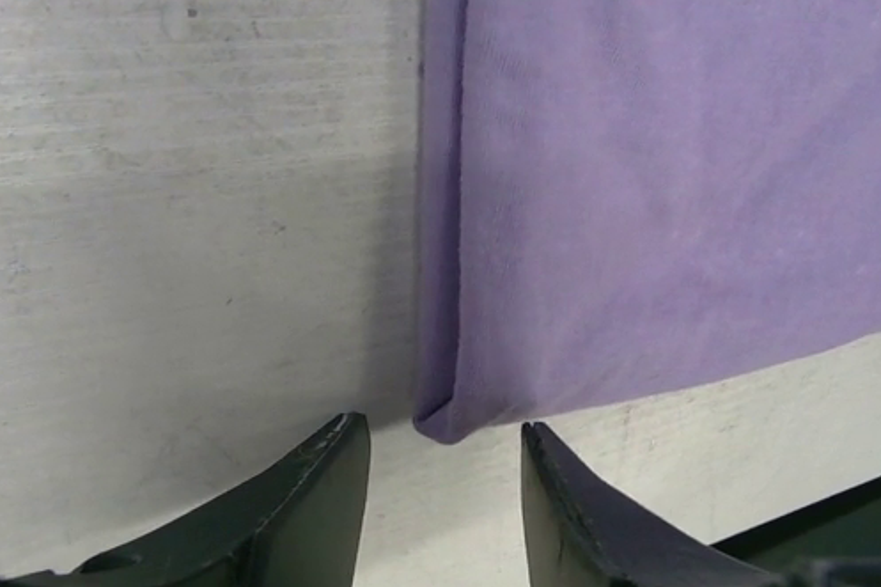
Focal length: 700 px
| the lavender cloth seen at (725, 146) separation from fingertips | 87 millimeters |
